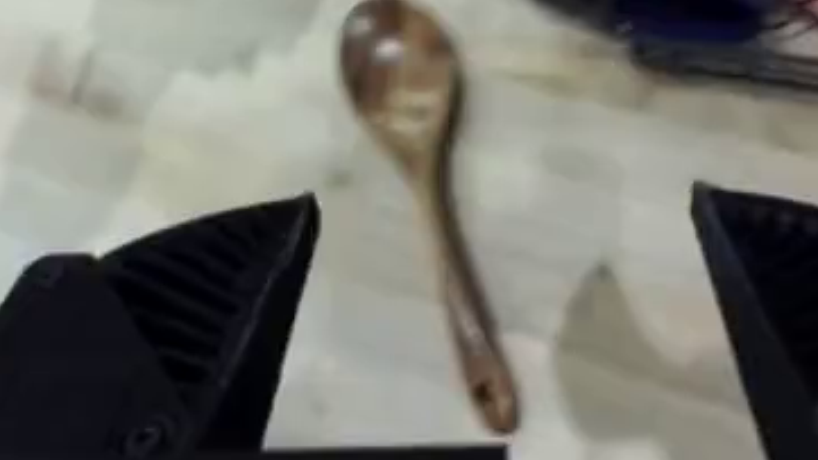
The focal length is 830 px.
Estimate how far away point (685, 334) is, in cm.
43.3
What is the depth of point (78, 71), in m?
0.562
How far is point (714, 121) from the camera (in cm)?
45.6
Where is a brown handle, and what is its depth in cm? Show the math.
Location: (472, 329)
Edges: (423, 184), (505, 431)
Size in the image = √((505 − 423)² + (431 − 184)²) = 260 px
Physical size ≈ 14.1 cm
Distance from the camera = focal length × physical size / size in the image = 830 × 14.1 / 260 = 45.0 cm
